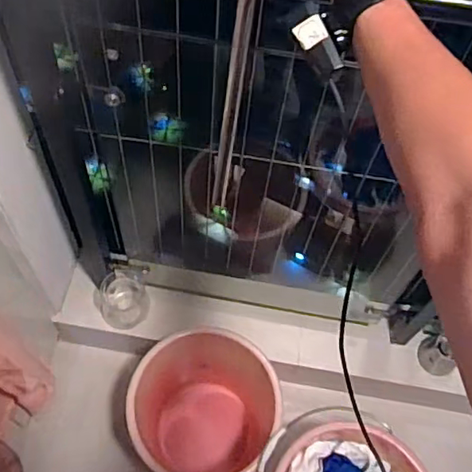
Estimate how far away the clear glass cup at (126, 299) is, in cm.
149.0
